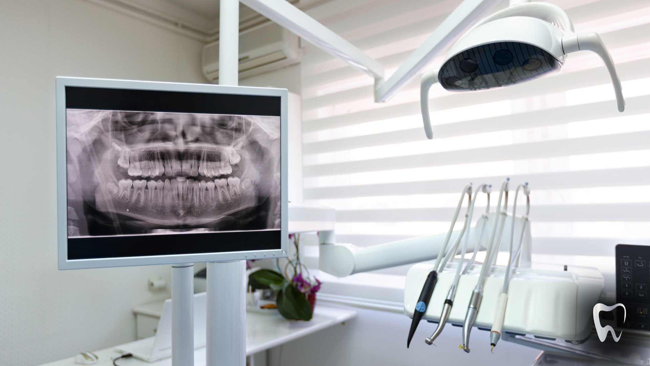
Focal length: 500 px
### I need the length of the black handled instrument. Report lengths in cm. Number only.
17.2

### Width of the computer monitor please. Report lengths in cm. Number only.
44.3

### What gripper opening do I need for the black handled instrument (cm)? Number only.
2.3

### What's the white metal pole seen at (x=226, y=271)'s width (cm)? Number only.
8.1

